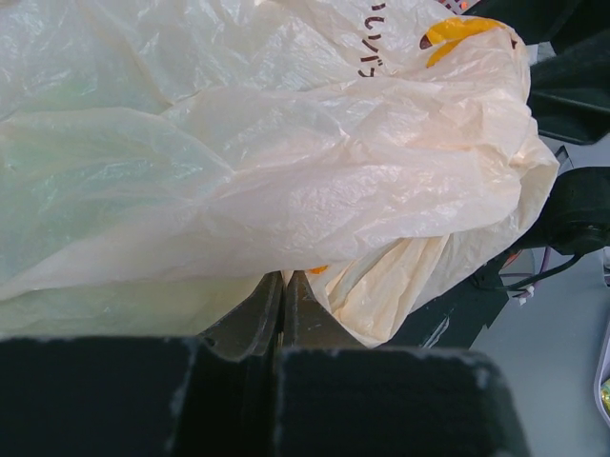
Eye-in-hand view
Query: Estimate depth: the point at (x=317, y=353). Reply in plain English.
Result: From where the picture was taken, the point at (x=317, y=353) is about 3.3 centimeters away.
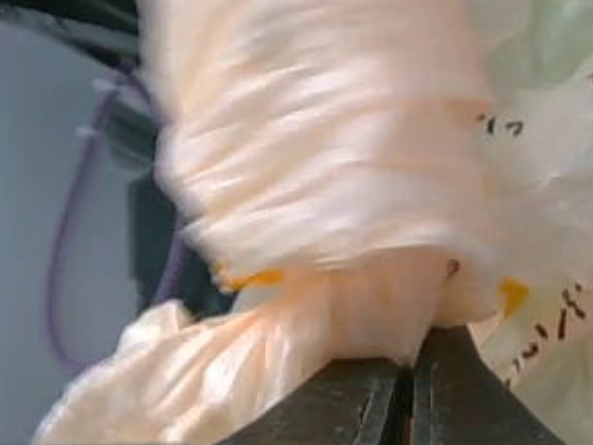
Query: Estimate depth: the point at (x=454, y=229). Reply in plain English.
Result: From where the picture was taken, the point at (x=454, y=229) is about 10.3 centimeters away.
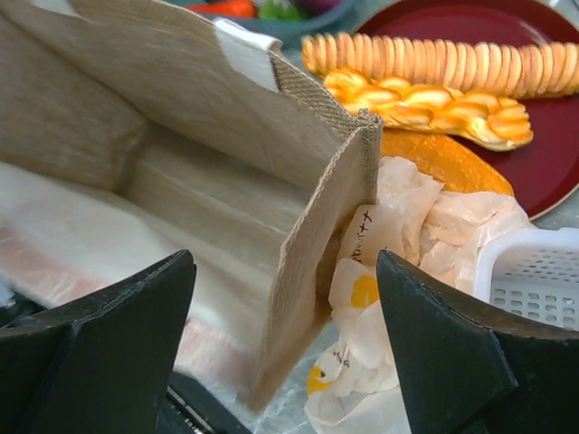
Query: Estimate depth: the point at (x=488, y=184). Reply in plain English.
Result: From where the picture was taken, the point at (x=488, y=184) is about 35.1 centimeters away.
